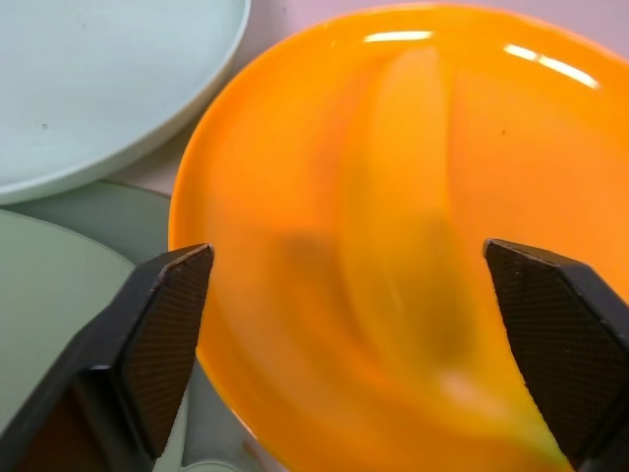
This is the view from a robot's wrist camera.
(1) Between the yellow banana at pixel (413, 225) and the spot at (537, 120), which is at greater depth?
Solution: The spot at (537, 120)
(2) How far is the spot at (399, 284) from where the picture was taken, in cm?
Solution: 12.5 cm
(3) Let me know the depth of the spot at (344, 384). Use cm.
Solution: 11.6 cm
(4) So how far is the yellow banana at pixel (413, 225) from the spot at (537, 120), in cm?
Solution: 8.5 cm
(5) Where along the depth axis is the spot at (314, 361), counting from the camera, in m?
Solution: 0.119 m
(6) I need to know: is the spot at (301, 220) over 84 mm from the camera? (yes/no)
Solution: Yes
